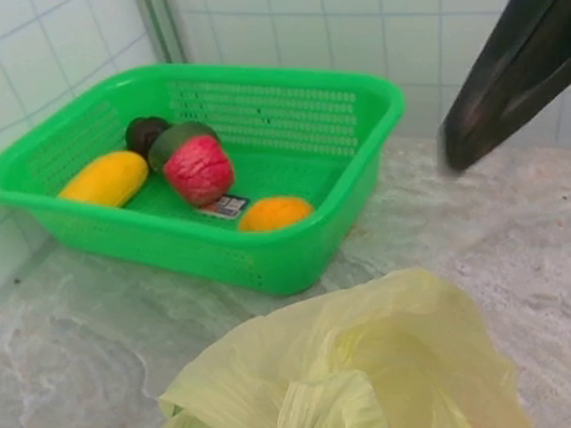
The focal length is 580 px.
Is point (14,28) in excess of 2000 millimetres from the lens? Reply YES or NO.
NO
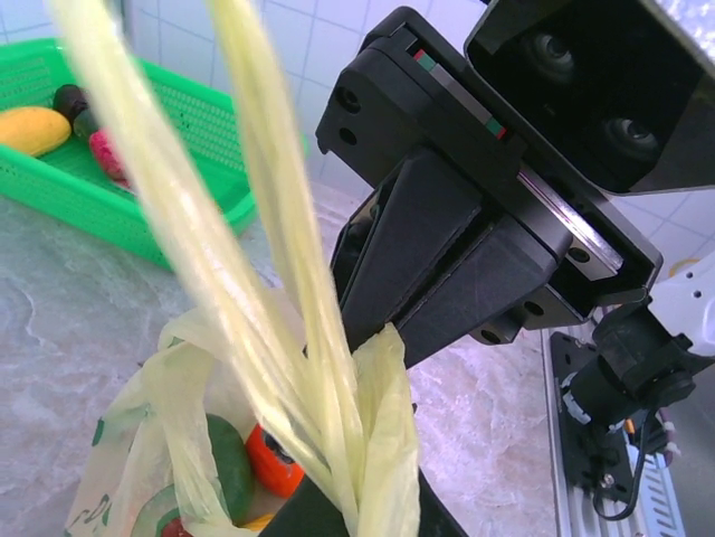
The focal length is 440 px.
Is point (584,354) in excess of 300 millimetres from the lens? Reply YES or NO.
YES
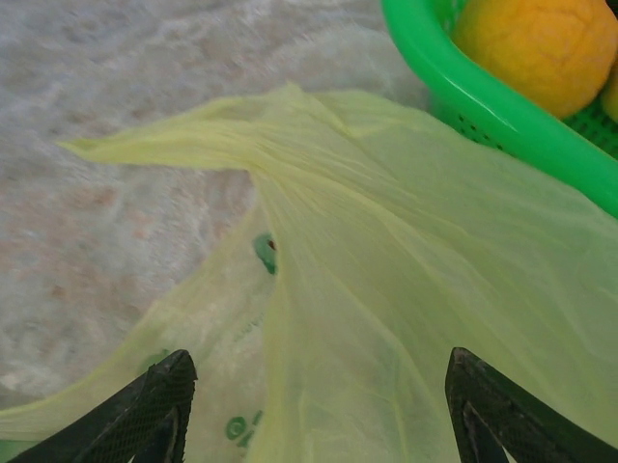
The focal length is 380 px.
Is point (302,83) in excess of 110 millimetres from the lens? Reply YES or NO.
YES
